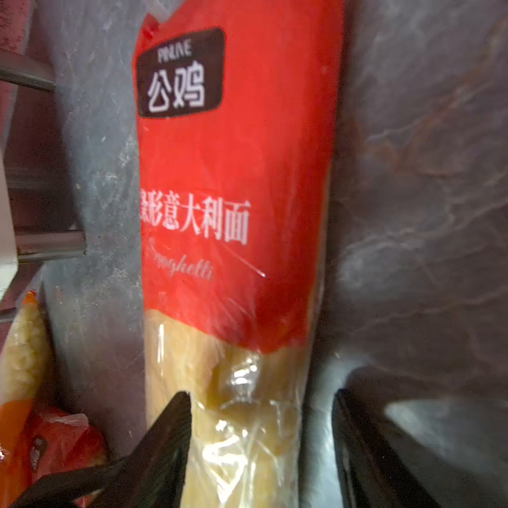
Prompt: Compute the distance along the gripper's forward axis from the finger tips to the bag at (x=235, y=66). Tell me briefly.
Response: 3.2 cm ahead.

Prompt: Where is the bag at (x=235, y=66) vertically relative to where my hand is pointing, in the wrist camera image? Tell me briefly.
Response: A correction of 9.4 cm up.

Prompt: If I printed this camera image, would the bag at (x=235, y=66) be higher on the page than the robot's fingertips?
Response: Yes.

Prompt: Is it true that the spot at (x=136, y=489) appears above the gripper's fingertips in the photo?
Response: No.

